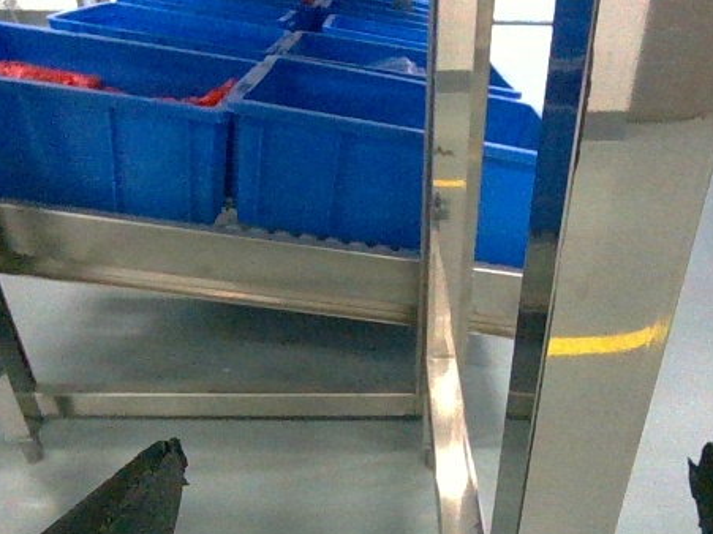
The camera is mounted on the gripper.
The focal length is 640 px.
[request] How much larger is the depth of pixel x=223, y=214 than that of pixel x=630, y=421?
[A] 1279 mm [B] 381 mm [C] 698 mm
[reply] C
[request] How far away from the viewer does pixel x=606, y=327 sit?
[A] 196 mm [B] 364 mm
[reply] A
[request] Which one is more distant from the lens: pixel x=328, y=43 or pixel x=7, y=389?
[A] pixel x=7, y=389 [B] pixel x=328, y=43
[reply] B
